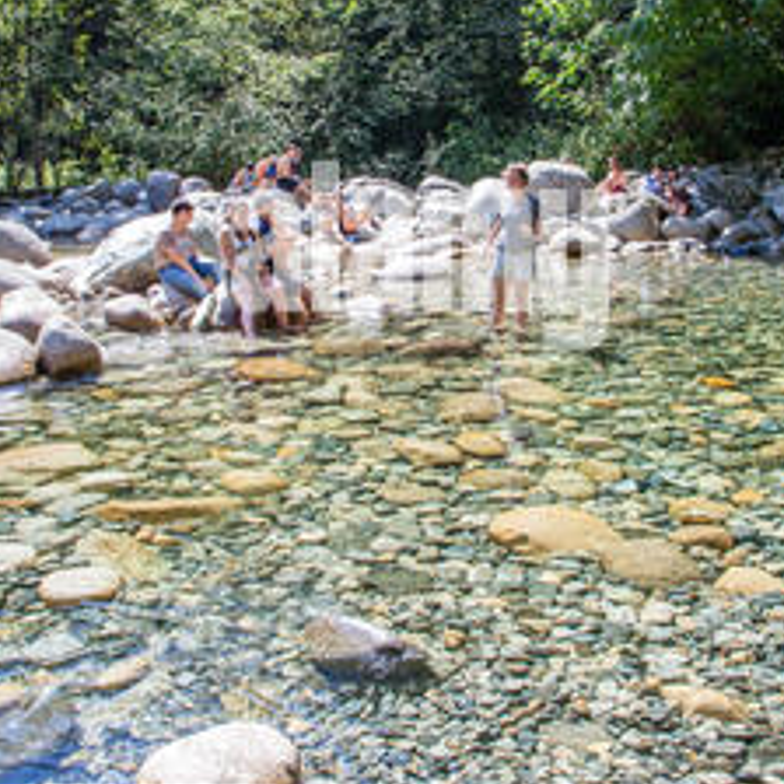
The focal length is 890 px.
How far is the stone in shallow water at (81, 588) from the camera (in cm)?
353.7
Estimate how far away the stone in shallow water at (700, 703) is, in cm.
270.7
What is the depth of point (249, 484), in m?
4.676
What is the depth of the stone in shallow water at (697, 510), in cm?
409.6
